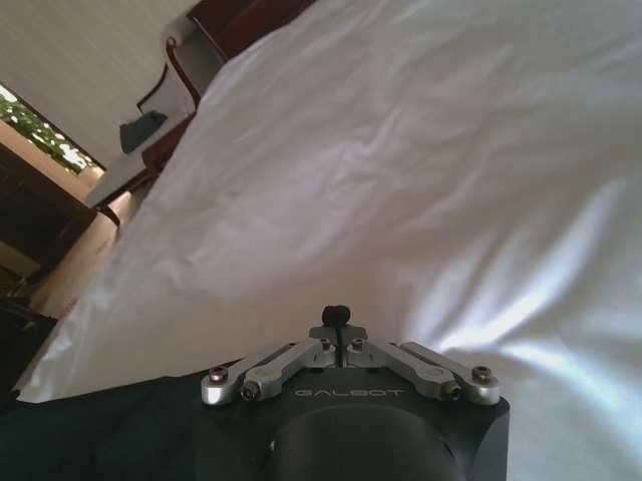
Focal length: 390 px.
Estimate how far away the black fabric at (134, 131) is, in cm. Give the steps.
Physical span ≈ 46.0 cm
Endpoints: (120, 142), (159, 113)
Apparent span = √((159 − 120)² + (142 − 113)²) = 49 px
Distance = focal length × physical span / apparent span = 390 × 46.0 / 49 = 366.1 cm
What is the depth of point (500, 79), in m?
0.379
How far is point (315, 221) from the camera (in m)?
0.431
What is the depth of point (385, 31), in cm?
60.8
